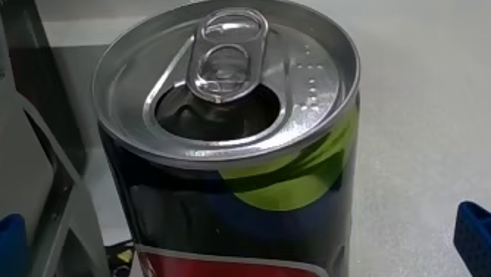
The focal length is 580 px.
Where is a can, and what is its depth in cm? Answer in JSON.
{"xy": [233, 161], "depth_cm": 9.2}
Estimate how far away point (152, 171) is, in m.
0.095
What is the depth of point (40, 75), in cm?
109.3
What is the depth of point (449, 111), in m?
0.246
